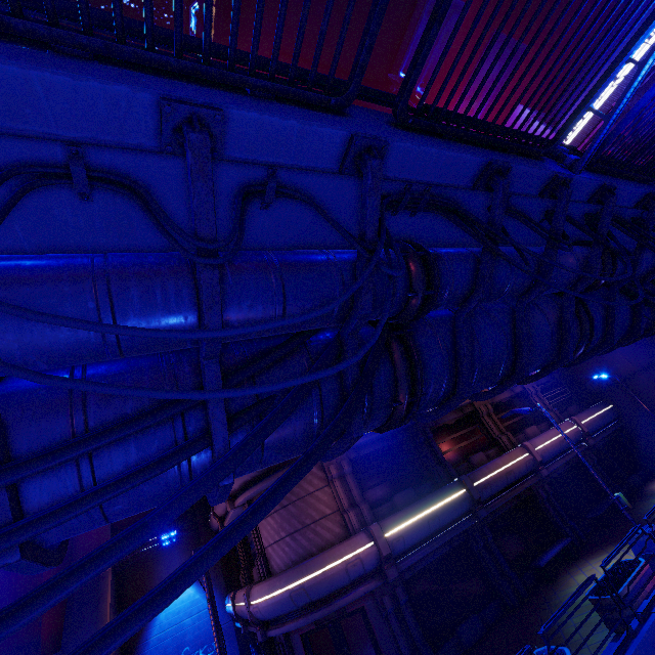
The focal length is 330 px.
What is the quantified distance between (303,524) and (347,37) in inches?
2554

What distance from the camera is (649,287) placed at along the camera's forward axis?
9086 millimetres

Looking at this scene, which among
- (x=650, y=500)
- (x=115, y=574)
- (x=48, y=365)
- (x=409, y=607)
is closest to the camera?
(x=48, y=365)

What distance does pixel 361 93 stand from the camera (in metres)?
4.36

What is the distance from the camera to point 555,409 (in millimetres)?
20656

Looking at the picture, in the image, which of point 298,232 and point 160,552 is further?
point 160,552

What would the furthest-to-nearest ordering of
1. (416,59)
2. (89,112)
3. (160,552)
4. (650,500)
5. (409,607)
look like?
(160,552), (650,500), (409,607), (416,59), (89,112)

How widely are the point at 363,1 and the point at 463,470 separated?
208 ft

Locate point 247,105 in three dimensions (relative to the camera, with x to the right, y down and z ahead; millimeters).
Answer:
(-596, -1644, 2430)

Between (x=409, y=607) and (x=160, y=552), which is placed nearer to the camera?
(x=409, y=607)

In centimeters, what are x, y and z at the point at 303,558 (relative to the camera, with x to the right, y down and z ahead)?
(-92, 879, 1248)

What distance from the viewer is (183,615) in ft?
63.4

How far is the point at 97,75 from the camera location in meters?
1.98

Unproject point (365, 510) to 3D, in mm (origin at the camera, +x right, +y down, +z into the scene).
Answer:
(1537, 7317, 13117)

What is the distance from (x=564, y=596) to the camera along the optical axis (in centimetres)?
1180

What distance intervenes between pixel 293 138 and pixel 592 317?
7.21m

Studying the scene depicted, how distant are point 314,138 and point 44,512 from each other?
3.50m

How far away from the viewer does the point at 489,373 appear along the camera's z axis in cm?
535

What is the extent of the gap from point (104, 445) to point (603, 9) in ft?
20.1

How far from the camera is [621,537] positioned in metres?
14.0

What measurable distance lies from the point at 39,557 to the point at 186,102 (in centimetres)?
365

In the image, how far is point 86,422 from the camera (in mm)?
2689

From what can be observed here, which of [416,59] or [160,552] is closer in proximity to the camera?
[416,59]
